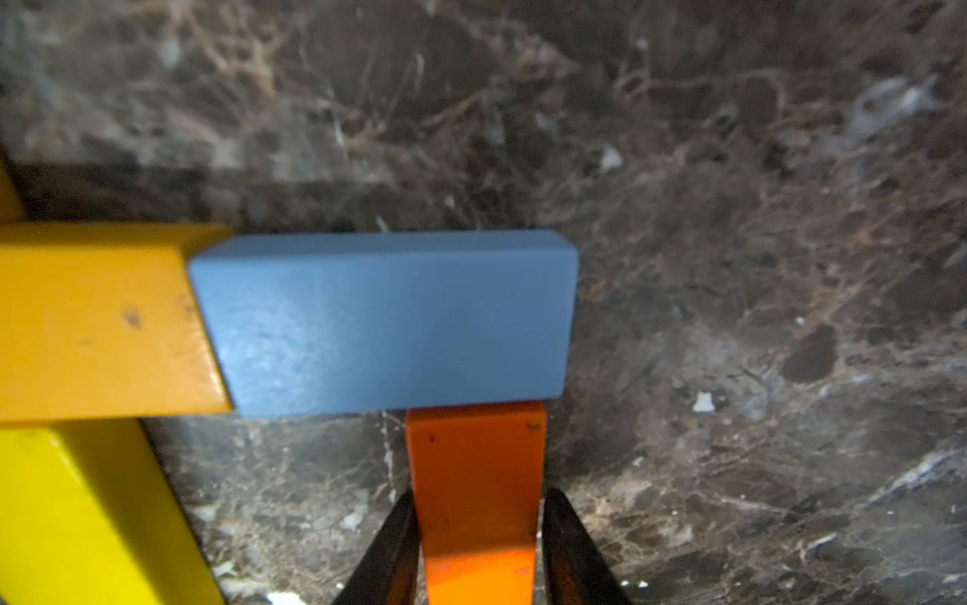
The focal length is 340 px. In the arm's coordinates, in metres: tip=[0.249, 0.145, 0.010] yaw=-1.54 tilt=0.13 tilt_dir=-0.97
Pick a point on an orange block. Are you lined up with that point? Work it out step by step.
Orange block: pixel (475, 446)
Spot straight below the gripper: (480, 500)
Error right in the image ≈ -0.002 m
Error up in the image ≈ 0.029 m
Image right, in the arm's axes = (cos(yaw), sin(yaw)) = (cos(-1.54), sin(-1.54)) = (0.031, -1.000)
Image up, in the arm's axes = (-sin(yaw), cos(yaw)) = (1.000, 0.031)
Move = error right · image right + error up · image up = -0.002 · (0.031, -1.000) + 0.029 · (1.000, 0.031) = (0.029, 0.003) m
Goal = tip + move = (0.249, 0.145) + (0.029, 0.003) = (0.278, 0.148) m
Distance to move = √(0.029² + 0.003²) = 0.029 m
Lined up (within 0.02 m)? 0.029 ≥ 0.02, so no
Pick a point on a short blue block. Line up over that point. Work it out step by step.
Short blue block: pixel (350, 322)
Spot straight below the gripper: (480, 500)
Error right in the image ≈ -0.024 m
Error up in the image ≈ 0.059 m
Image right, in the arm's axes = (cos(yaw), sin(yaw)) = (cos(-1.54), sin(-1.54)) = (0.031, -1.000)
Image up, in the arm's axes = (-sin(yaw), cos(yaw)) = (1.000, 0.031)
Move = error right · image right + error up · image up = -0.024 · (0.031, -1.000) + 0.059 · (1.000, 0.031) = (0.058, 0.026) m
Goal = tip + move = (0.249, 0.145) + (0.058, 0.026) = (0.307, 0.171) m
Distance to move = √(0.058² + 0.026²) = 0.064 m
Lined up before the move (within 0.02 m)? 0.064 ≥ 0.02, so no
